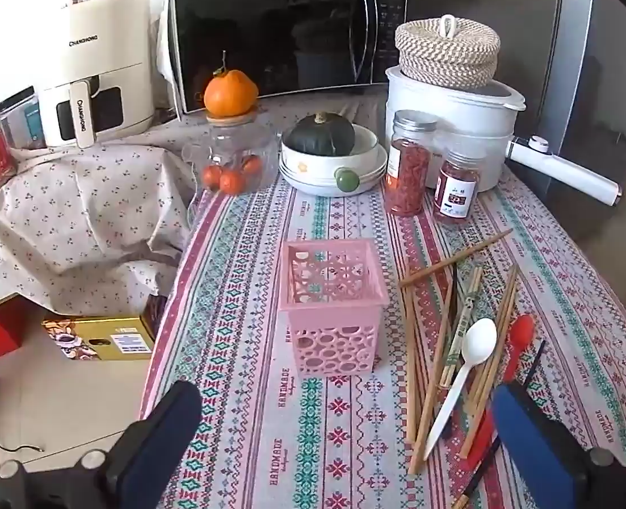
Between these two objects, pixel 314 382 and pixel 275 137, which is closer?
pixel 314 382

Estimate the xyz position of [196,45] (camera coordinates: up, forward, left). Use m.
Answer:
(0.343, 0.476, 0.197)

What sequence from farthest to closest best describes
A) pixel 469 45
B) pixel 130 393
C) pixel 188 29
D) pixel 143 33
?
pixel 130 393
pixel 143 33
pixel 188 29
pixel 469 45

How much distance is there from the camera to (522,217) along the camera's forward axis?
1.636 feet

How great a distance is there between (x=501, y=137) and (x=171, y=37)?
551mm

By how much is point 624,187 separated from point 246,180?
130.1 centimetres

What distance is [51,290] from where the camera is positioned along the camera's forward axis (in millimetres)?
554

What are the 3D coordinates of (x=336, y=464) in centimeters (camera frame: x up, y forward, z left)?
(-16.2, 23.6, -1.6)

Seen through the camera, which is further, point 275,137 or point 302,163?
point 275,137

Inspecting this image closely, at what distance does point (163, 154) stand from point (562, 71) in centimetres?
75.2

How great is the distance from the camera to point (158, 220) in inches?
24.64

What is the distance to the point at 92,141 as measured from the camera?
0.480 metres

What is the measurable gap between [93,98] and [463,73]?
1.954ft

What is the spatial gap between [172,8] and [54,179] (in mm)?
351

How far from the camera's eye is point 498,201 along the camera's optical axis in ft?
1.753

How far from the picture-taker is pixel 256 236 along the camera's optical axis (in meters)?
0.465

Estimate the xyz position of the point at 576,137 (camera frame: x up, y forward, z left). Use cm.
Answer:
(26.2, 54.4, -53.7)

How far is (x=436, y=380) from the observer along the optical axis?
0.284 m

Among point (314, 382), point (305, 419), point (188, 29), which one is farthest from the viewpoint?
point (188, 29)

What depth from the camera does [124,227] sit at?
1.975 feet

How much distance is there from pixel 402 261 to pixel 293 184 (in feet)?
0.683

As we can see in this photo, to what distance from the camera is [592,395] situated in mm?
249

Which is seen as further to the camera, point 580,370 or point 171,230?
point 171,230
